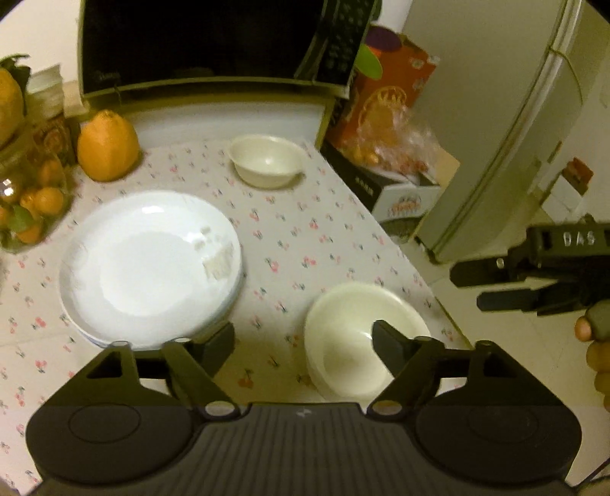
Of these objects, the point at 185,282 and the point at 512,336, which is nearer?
the point at 185,282

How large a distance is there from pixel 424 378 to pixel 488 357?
0.028m

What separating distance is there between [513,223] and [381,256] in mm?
1530

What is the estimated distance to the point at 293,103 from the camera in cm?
48.2

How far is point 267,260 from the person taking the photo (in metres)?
0.304

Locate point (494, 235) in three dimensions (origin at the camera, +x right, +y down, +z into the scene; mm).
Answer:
(786, -99, 964)

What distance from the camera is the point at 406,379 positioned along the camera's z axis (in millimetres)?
71

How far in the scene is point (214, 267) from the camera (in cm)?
24.8

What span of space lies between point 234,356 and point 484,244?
110.2 cm

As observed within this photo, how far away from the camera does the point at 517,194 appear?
0.768 metres

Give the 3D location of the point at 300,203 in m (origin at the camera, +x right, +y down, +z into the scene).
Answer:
(-0.003, -0.076, 0.383)

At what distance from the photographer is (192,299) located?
0.784 ft

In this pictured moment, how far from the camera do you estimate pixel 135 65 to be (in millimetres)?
261

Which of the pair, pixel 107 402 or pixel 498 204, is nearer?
pixel 107 402

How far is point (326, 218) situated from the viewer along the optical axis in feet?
1.234

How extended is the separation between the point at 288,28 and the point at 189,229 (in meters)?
0.323

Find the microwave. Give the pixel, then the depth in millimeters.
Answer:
[198, 42], 279 millimeters

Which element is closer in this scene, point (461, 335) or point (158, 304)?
point (158, 304)

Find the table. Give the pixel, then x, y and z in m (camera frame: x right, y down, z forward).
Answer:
[289,237], at (-0.015, -0.026, 0.336)
